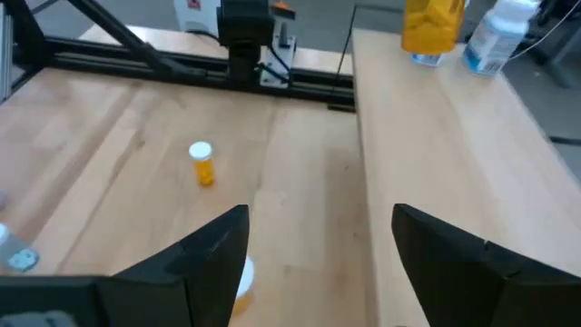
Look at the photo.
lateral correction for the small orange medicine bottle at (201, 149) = Left
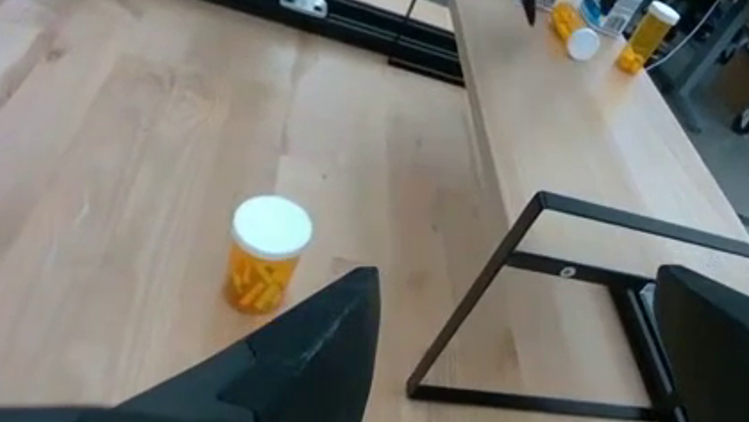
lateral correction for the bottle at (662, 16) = Right
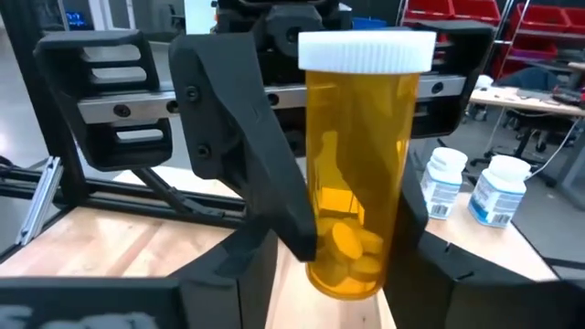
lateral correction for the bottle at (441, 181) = Right
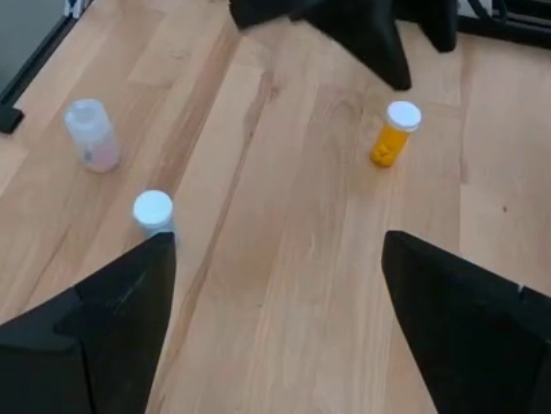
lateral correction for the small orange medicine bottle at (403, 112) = Right
